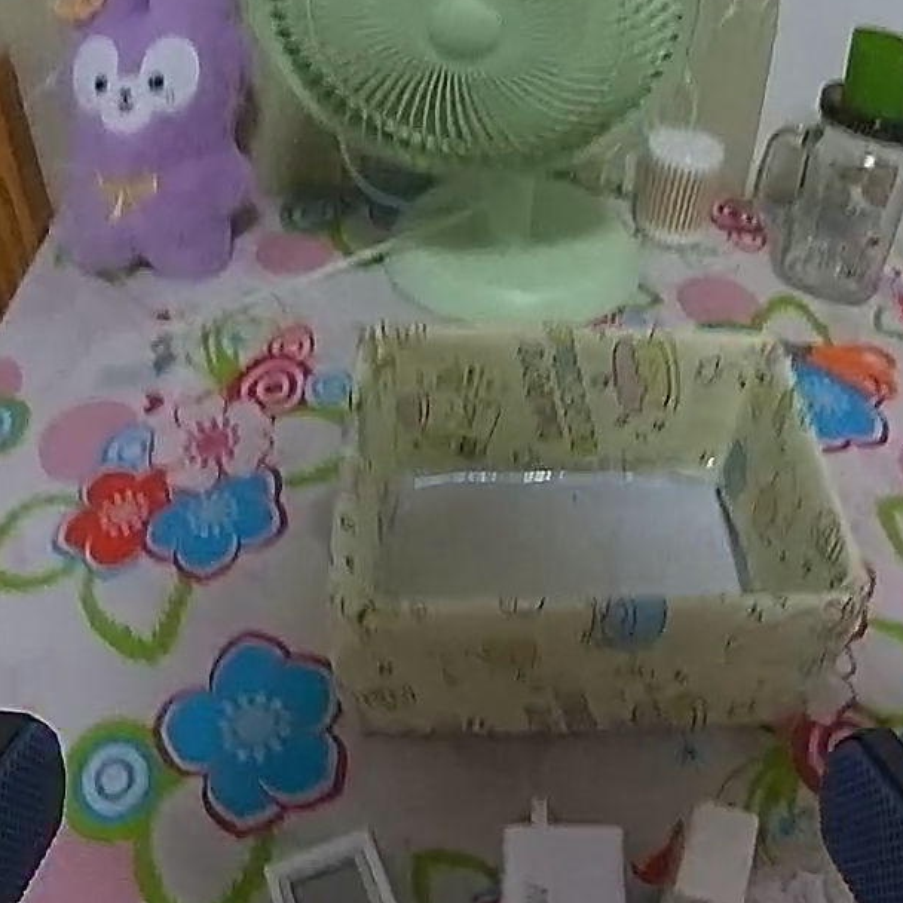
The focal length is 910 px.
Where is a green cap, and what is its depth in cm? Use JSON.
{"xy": [882, 61], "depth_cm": 47.1}
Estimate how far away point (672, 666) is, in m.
0.325
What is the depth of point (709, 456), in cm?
45.2
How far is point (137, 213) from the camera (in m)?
0.564
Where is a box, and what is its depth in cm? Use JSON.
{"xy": [553, 409], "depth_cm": 43.4}
